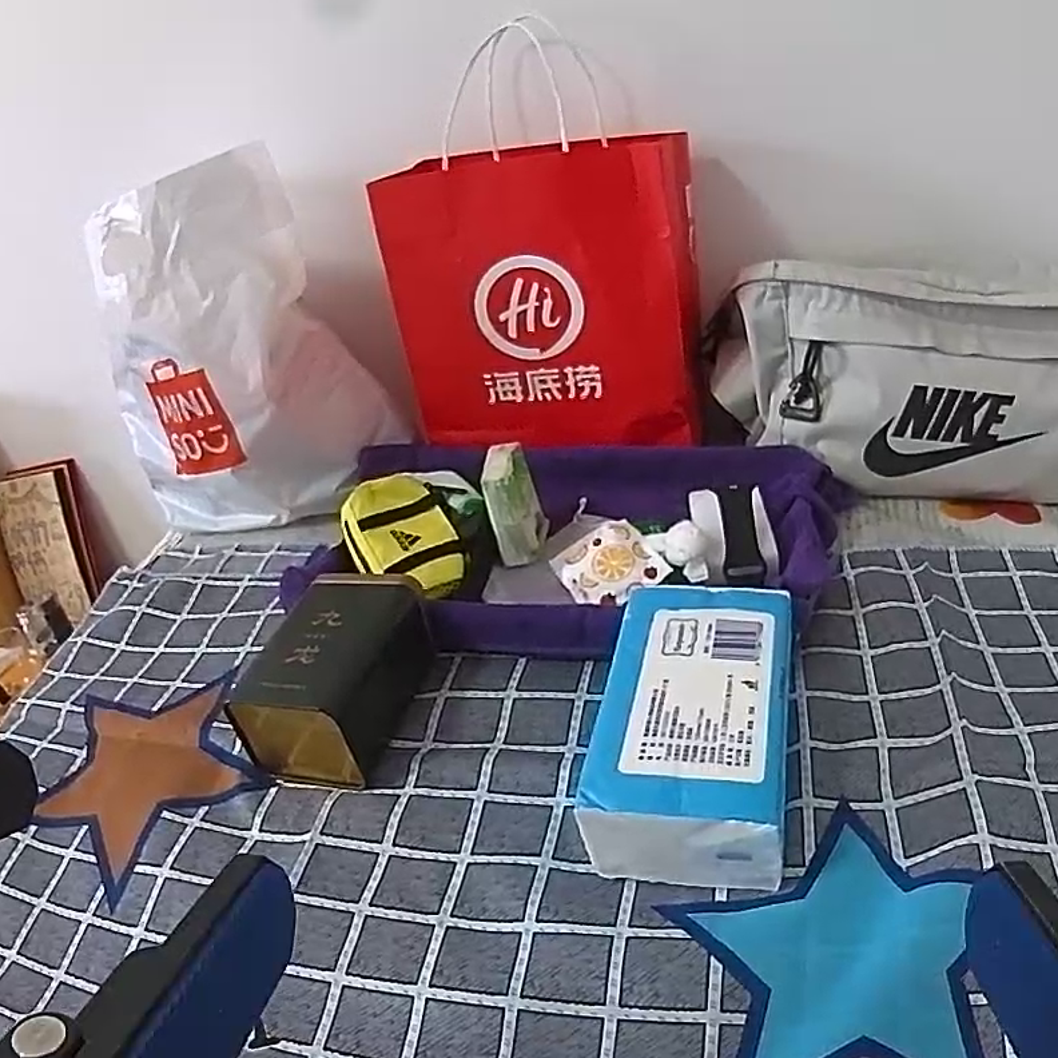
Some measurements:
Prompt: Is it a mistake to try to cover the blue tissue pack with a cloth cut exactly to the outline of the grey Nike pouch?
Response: No

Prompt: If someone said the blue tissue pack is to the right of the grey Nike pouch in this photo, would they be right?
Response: No

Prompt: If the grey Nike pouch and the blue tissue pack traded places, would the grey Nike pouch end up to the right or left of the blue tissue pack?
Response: Left

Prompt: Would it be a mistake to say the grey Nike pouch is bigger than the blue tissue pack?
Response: No

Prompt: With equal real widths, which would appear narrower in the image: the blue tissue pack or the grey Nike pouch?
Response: The grey Nike pouch

